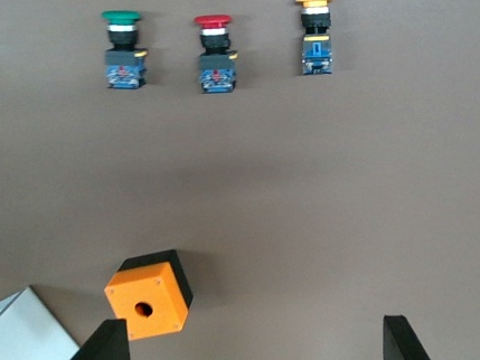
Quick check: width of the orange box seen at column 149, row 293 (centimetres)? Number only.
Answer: 9.4
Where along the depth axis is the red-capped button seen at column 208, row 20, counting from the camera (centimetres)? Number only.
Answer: 43.2
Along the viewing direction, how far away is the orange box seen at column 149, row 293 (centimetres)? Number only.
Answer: 50.2
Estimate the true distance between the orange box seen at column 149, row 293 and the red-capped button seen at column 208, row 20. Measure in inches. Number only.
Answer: 12.3
